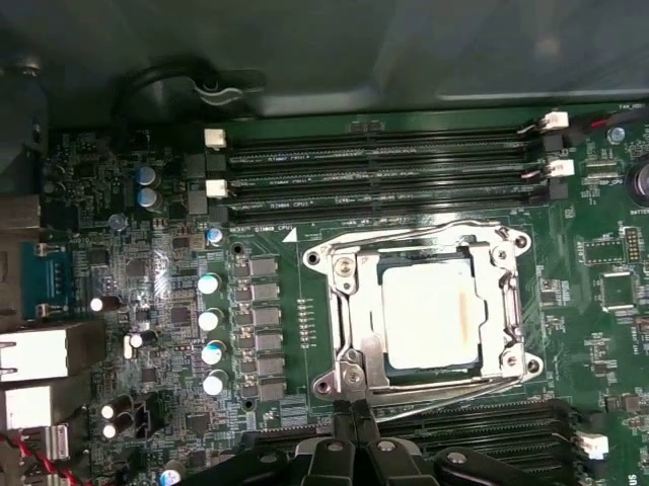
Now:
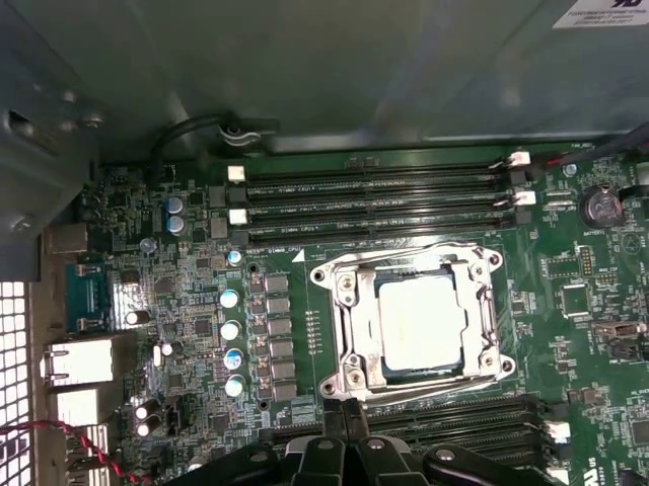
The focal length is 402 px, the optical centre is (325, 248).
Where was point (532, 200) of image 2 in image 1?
[570, 171]
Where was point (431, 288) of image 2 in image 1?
[444, 274]
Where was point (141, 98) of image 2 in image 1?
[84, 38]
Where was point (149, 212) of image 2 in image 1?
[120, 184]
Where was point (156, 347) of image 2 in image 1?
[127, 338]
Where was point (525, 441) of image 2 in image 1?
[552, 454]
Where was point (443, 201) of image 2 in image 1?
[461, 173]
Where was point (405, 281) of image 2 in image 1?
[413, 266]
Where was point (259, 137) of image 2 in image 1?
[241, 94]
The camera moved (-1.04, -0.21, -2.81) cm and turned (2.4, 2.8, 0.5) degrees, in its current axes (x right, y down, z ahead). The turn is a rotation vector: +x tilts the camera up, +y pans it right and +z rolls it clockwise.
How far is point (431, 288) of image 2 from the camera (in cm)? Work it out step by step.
Match in image 1: (444, 274)
Lens distortion: small
Corrected for the turn = (444, 274) rotated by (-2.4, -2.8, -0.5) degrees = (424, 290)
Disparity in x = 424 − 431 = -7 px, too small to triangulate
Estimated depth ≈ 19.9 cm
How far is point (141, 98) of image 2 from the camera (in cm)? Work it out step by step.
Match in image 1: (84, 38)
Lens distortion: small
Corrected for the turn = (84, 38) rotated by (-2.4, -2.8, -0.5) degrees = (60, 55)
Disparity in x = 60 − 141 = -81 px
Pixels from centre = 60 − 325 = -265 px
Depth = (focal length × move right − pixels from centre × move ahead) / disparity = (402 × (-1.04) − (-265) × (-2.81)) / (-81) = (-418.08 − 744.65) / (-81) = -1162.73 / (-81) = 14.4 cm
